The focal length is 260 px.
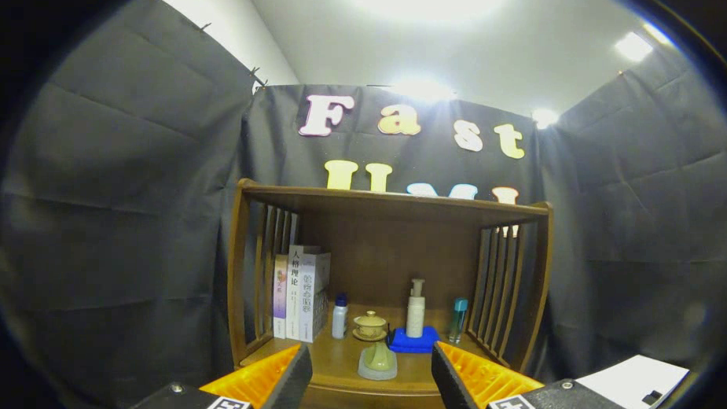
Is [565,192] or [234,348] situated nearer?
[234,348]

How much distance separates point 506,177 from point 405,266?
3.486ft

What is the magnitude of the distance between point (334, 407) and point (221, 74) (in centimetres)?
164.7

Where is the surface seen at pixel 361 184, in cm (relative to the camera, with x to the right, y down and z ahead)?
(-1.3, -12.6, 140.0)

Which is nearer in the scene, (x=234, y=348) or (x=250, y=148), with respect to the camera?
(x=234, y=348)

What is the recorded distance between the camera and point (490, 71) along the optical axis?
2037 millimetres

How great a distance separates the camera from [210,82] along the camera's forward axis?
3.298 feet

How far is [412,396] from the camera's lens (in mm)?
308

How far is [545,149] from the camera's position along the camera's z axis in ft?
4.309

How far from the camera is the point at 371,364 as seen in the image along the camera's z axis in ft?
1.274

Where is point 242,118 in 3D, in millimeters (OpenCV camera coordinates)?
(-685, -588, 1289)

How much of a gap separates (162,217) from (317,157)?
898 mm

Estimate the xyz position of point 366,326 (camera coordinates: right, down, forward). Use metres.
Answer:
(0.006, 0.332, 0.553)

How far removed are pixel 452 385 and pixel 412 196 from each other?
0.326 metres

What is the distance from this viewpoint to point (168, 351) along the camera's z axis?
0.602 m

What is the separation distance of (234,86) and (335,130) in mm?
706

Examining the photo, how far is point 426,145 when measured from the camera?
56.88 inches

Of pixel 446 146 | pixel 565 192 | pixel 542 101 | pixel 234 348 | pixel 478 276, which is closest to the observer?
pixel 234 348

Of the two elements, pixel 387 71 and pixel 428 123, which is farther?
pixel 387 71

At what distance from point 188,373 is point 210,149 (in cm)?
114.1

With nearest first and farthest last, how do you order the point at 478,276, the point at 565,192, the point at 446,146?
the point at 478,276 < the point at 565,192 < the point at 446,146

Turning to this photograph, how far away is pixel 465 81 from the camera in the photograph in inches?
89.52

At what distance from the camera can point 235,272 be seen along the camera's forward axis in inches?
15.10
